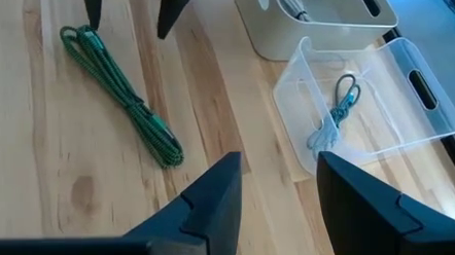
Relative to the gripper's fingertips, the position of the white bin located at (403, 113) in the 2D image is higher.
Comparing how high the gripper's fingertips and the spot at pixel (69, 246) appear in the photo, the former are higher.
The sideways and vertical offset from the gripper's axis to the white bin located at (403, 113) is 209 millimeters right and 123 millimeters down.
